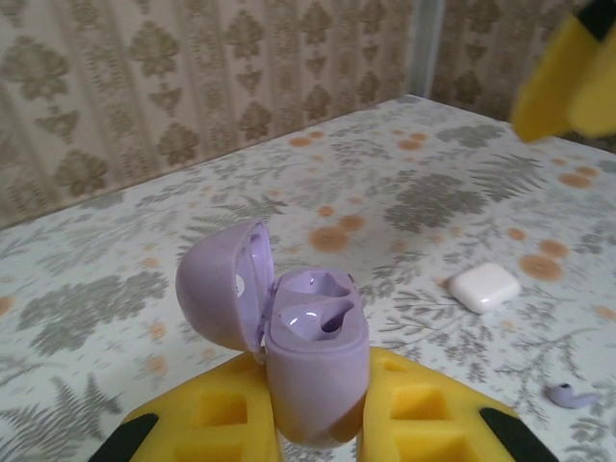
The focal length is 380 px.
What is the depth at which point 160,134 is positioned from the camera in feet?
1.841

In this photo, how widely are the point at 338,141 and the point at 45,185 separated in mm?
433

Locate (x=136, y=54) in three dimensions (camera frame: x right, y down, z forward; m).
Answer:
(-0.233, -0.236, 0.494)

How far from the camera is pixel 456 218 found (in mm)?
451

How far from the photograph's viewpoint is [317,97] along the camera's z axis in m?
0.720

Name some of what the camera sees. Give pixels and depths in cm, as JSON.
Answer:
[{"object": "lilac charging case", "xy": [318, 356], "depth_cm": 6.3}, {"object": "small white closed case", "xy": [484, 287], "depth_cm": 33.4}]

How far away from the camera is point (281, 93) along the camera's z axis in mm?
666

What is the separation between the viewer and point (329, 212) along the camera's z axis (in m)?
0.468

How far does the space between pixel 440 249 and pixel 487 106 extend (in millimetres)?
514

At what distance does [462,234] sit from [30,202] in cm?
55.1

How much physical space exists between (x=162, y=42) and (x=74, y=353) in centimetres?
41.0

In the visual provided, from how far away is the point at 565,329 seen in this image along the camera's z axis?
318mm

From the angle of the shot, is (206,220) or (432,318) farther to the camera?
(206,220)

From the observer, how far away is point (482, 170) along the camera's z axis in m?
0.544

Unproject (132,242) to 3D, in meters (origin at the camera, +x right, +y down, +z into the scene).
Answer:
(-0.205, 0.012, 0.428)

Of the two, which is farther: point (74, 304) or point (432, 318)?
point (74, 304)

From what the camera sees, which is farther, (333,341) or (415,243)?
(415,243)

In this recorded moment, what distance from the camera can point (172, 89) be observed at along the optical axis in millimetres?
544
